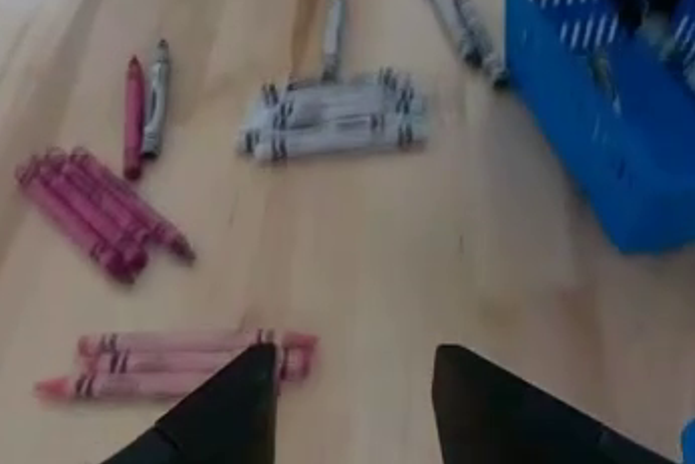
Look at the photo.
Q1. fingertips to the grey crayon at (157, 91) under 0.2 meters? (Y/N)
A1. N

